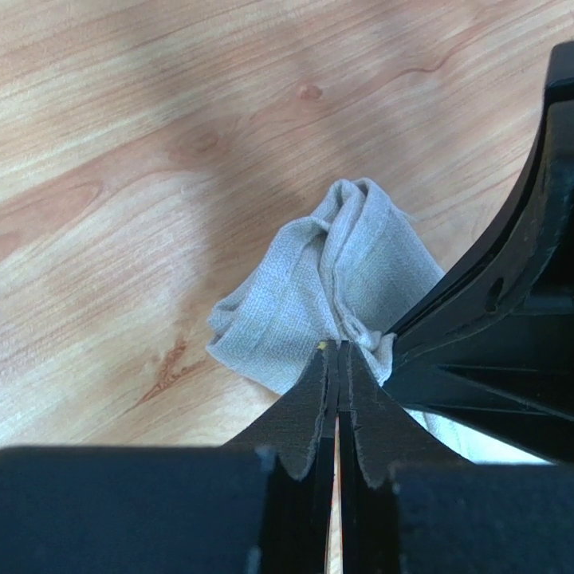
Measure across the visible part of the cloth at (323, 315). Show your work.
Real size ≈ 7.5 cm
Edge pixels: (265, 385), (407, 217)
Size in the image = sqrt((407 - 265)^2 + (385 - 217)^2) = 220 px
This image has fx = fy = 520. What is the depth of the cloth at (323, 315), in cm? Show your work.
Depth = focal length * real size / size in the image = 520 * 7.5 / 220 = 17.7 cm
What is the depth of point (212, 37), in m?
0.176
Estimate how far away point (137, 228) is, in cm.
16.7
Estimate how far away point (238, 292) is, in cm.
15.6
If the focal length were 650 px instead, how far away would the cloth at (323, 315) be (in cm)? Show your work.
Depth = focal length * real size / size in the image = 650 * 7.5 / 220 = 22.2 cm
